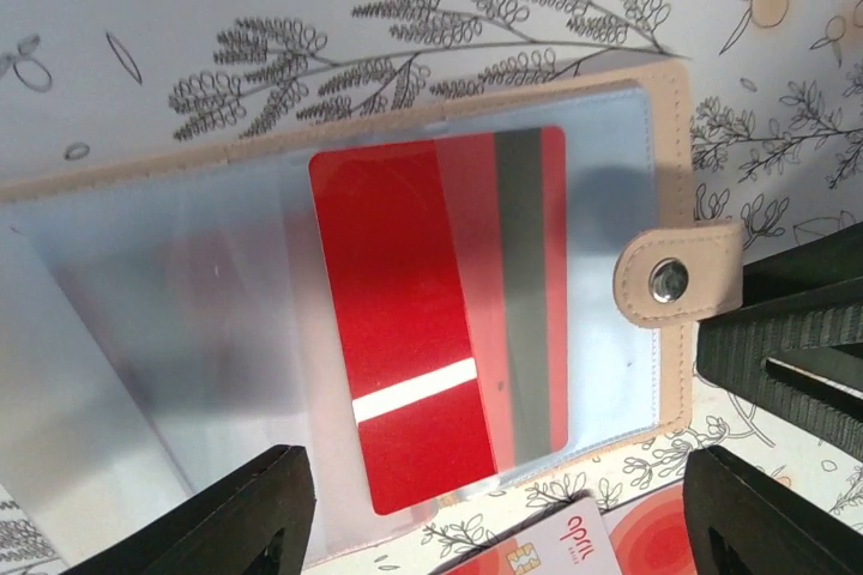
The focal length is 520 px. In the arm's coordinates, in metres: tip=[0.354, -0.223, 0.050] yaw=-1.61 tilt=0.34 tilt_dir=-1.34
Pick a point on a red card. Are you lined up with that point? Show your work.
Red card: at (378, 186)
Spot straight below the gripper: (456, 385)
Offset right in the image ≈ -0.014 m
Offset up in the image ≈ 0.048 m
Image right, in the arm's axes = (cos(yaw), sin(yaw)) = (cos(-1.61), sin(-1.61)) = (-0.039, -0.999)
Image up, in the arm's axes = (-sin(yaw), cos(yaw)) = (0.999, -0.039)
Move = offset right × image right + offset up × image up = -0.014 × (-0.039, -0.999) + 0.048 × (0.999, -0.039) = (0.048, 0.012) m
Target = tip + move = (0.354, -0.223) + (0.048, 0.012) = (0.402, -0.211) m
Distance to move = √(0.048² + 0.012²) = 0.049 m
Lined up (within 0.02 m)? 0.049 ≥ 0.02, so no
